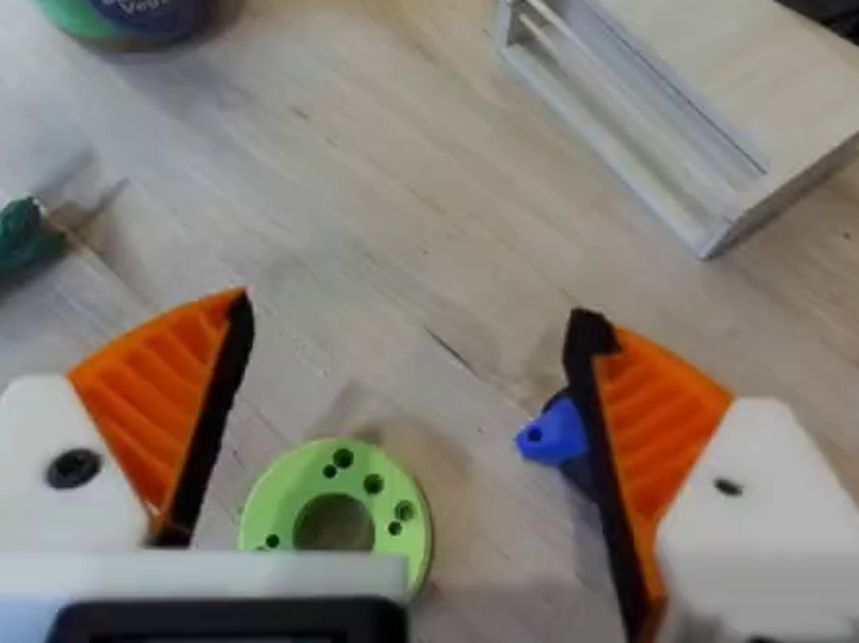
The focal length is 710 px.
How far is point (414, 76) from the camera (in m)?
0.445
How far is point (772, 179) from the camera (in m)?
0.347
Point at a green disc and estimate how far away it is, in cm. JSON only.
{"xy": [335, 469], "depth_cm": 33.9}
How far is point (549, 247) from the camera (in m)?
0.396
